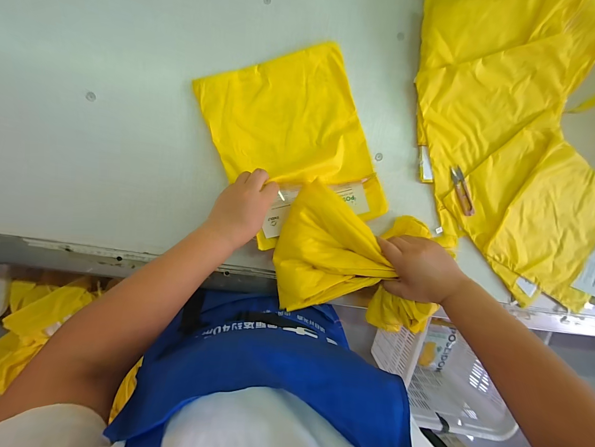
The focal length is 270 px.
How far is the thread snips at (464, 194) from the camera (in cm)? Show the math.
Edge pixels: (454, 166), (470, 216)
Actual size ≈ 10.3 cm
Size in pixels = √((470 - 454)² + (216 - 166)²) = 52 px
Distance from the camera = focal length × actual size / size in pixels = 270 × 10.3 / 52 = 53.5 cm
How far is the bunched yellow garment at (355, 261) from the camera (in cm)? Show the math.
Edge pixels: (278, 238), (431, 238)
Actual size ≈ 25.2 cm
Size in pixels = 431 - 278 = 153 px
Distance from the camera = focal length × actual size / size in pixels = 270 × 25.2 / 153 = 44.5 cm
